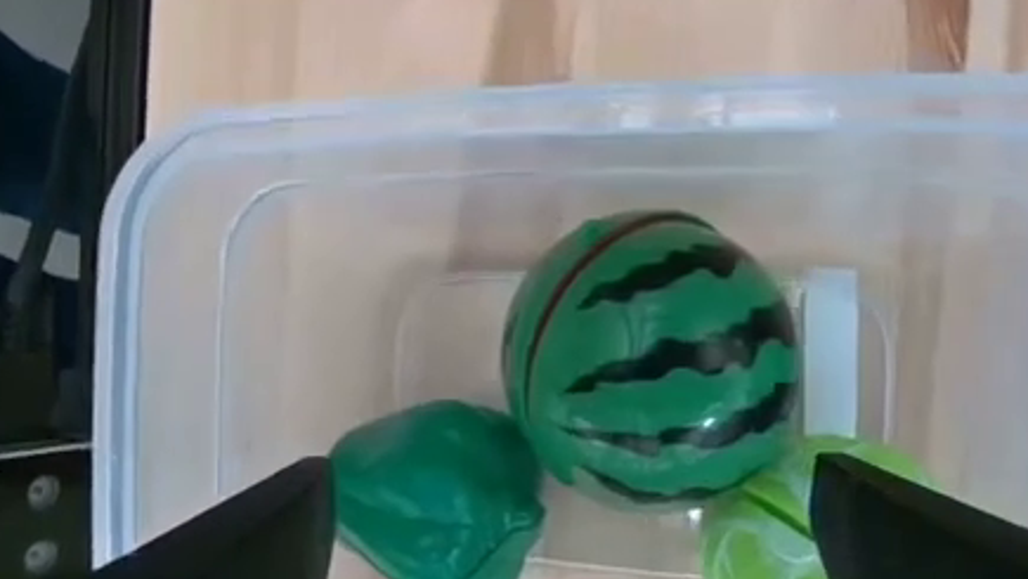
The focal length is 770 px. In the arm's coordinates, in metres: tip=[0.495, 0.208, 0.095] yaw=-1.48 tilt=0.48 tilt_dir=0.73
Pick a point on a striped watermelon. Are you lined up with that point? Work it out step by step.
Striped watermelon: pixel (651, 391)
Going straight down, the gripper lands at: (620, 461)
Offset right in the image ~ 0.006 m
Offset up in the image ~ 0.012 m
Image right, in the arm's axes = (cos(yaw), sin(yaw)) = (cos(-1.48), sin(-1.48)) = (0.091, -0.996)
Image up, in the arm's axes = (-sin(yaw), cos(yaw)) = (0.996, 0.091)
Move = offset right * image right + offset up * image up = 0.006 * (0.091, -0.996) + 0.012 * (0.996, 0.091) = (0.012, -0.005) m
Goal = tip + move = (0.495, 0.208) + (0.012, -0.005) = (0.507, 0.203) m
Length of the move = sqrt(0.012**2 + (-0.005)**2) = 0.013 m
Lined up (within 0.02 m)? 0.013 < 0.02, so yes
